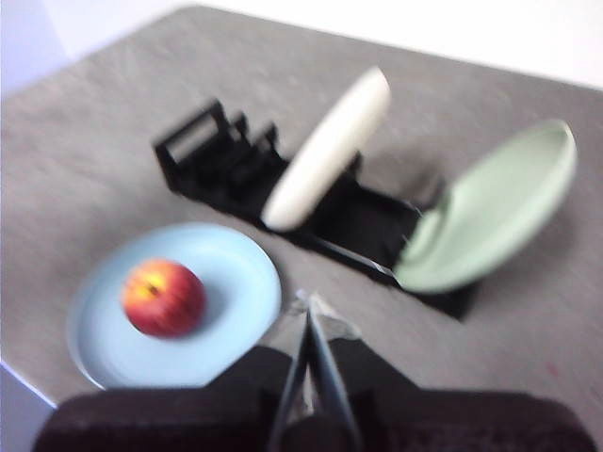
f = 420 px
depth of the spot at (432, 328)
42cm
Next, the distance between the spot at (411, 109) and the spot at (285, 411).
64cm
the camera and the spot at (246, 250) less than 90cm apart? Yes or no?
Yes
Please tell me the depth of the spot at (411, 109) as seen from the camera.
67cm
